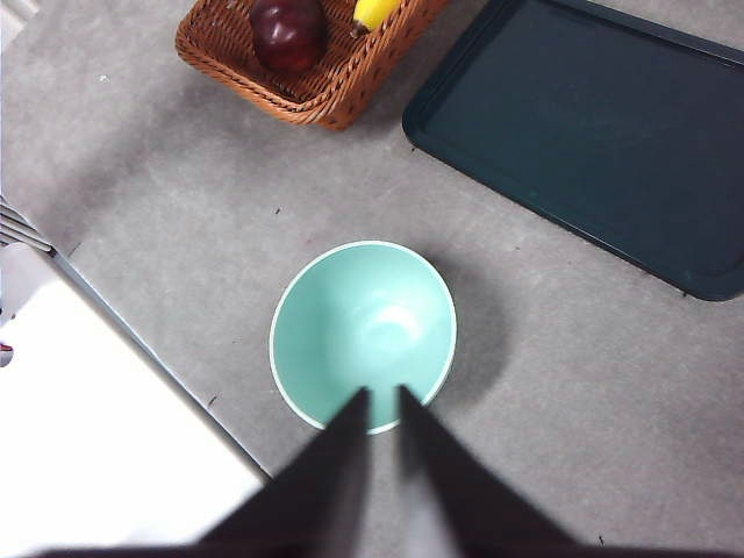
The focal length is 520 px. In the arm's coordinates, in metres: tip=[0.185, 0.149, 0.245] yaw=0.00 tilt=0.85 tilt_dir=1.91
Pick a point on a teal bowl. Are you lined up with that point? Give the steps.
Teal bowl: pixel (363, 331)
Spot straight below the gripper: (508, 471)
Gap right in the image ≈ -0.090 m
Gap up in the image ≈ 0.090 m
Image right, in the arm's axes = (cos(yaw), sin(yaw)) = (cos(0.00), sin(0.00)) = (1.000, 0.000)
Image up, in the arm's axes = (-sin(yaw), cos(yaw)) = (0.000, 1.000)
Move = gap right × image right + gap up × image up = -0.090 × (1.000, 0.000) + 0.090 × (0.000, 1.000) = (-0.090, 0.090) m
Target = tip + move = (0.185, 0.149) + (-0.090, 0.090) = (0.095, 0.239) m
Length of the move = √((-0.090)² + 0.090²) = 0.127 m
Lined up (within 0.02 m)? 0.127 ≥ 0.02, so no
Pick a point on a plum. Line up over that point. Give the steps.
Plum: pixel (288, 28)
Spot straight below the gripper: (508, 471)
Gap right in the image ≈ -0.137 m
Gap up in the image ≈ 0.331 m
Image right, in the arm's axes = (cos(yaw), sin(yaw)) = (cos(0.00), sin(0.00)) = (1.000, 0.000)
Image up, in the arm's axes = (-sin(yaw), cos(yaw)) = (0.000, 1.000)
Move = gap right × image right + gap up × image up = -0.137 × (1.000, 0.000) + 0.331 × (0.000, 1.000) = (-0.137, 0.331) m
Target = tip + move = (0.185, 0.149) + (-0.137, 0.331) = (0.048, 0.480) m
Length of the move = √((-0.137)² + 0.331²) = 0.358 m
Lined up before moving (within 0.02 m)? 0.358 ≥ 0.02, so no
